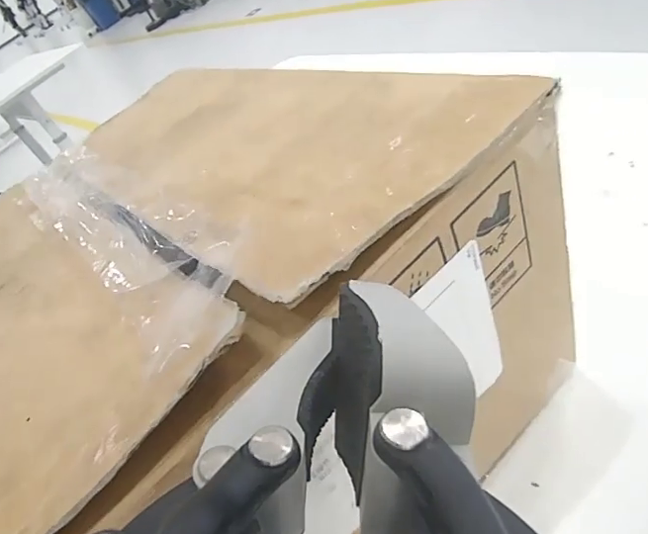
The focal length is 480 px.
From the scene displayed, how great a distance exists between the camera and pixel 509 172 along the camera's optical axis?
161 mm

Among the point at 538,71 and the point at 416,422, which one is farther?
the point at 538,71

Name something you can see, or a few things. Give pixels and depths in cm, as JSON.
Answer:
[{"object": "white label", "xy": [460, 311], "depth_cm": 16.8}]

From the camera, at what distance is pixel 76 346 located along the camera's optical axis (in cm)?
16.7

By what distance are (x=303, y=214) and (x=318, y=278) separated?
0.114ft

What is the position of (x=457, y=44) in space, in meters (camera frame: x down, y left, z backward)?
(-0.938, -0.553, -2.097)

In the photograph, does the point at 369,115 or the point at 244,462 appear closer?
the point at 244,462

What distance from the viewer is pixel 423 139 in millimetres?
166

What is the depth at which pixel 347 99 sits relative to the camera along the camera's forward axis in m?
0.211

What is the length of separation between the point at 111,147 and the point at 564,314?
0.904 ft

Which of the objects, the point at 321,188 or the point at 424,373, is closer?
the point at 424,373

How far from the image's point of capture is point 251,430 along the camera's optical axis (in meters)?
0.089

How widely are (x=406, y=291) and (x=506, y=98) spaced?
0.252ft

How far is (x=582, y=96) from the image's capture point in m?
0.430

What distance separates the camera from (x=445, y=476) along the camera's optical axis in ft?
0.241

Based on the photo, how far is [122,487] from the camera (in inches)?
4.81

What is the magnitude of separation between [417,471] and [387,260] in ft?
0.244

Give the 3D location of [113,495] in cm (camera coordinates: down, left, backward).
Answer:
(6.2, 5.8, -12.1)
